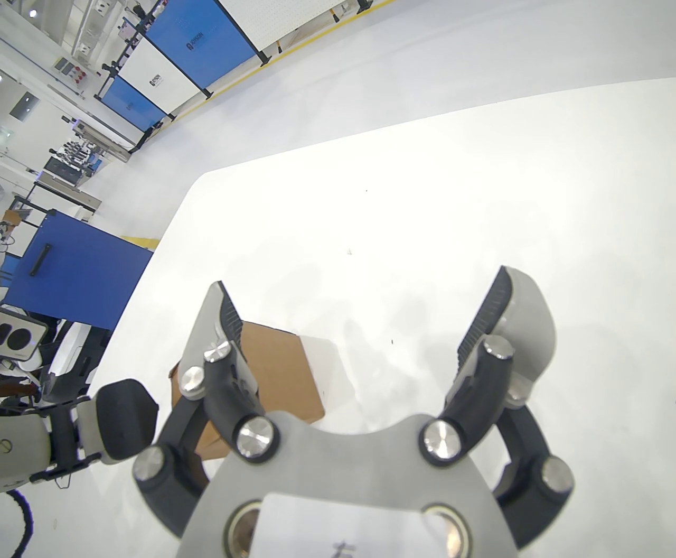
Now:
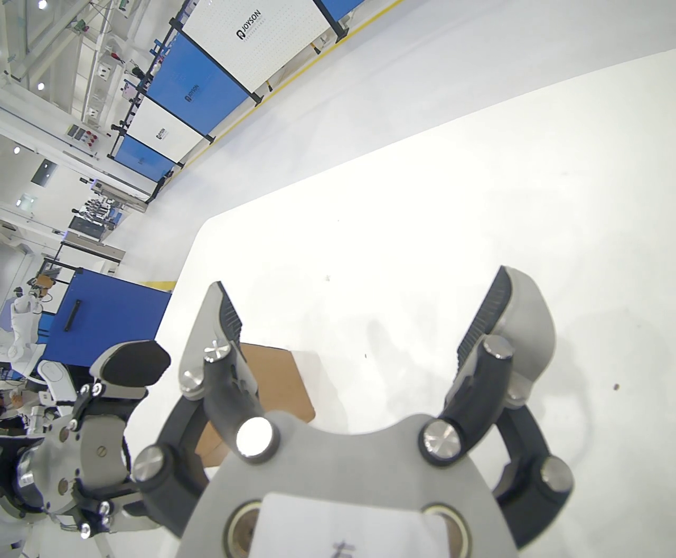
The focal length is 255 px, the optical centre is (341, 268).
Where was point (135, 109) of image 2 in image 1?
[130, 50]
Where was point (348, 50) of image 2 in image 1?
[368, 25]
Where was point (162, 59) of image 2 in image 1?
[167, 2]
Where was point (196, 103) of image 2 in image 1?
[198, 53]
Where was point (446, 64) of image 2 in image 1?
[471, 55]
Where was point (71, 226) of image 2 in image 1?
[46, 167]
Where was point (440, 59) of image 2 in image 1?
[465, 49]
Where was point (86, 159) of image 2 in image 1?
[71, 97]
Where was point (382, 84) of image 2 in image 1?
[401, 65]
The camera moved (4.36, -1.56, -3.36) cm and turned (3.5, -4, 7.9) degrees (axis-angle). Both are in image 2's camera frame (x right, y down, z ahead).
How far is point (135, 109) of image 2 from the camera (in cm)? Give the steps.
In image 1: (130, 50)
Lens distortion: too large to triangulate
Depth by eye ≈ 352.1 cm
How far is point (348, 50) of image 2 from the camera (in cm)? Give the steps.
In image 1: (368, 25)
Lens distortion: too large to triangulate
Depth by eye ≈ 212.7 cm
